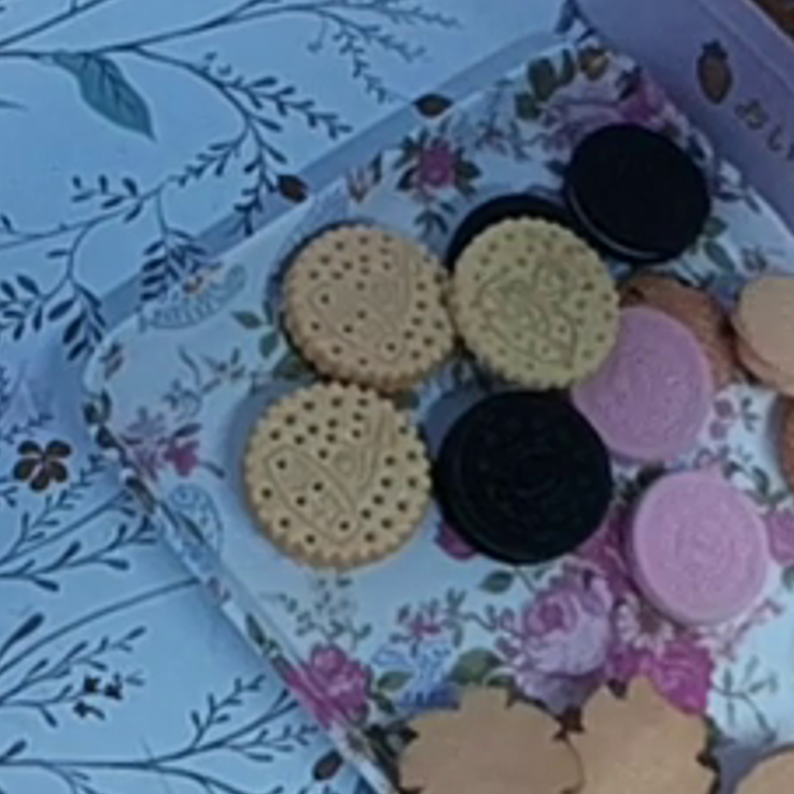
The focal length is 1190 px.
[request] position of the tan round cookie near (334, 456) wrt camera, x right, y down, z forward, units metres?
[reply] (-0.010, 0.025, 0.296)
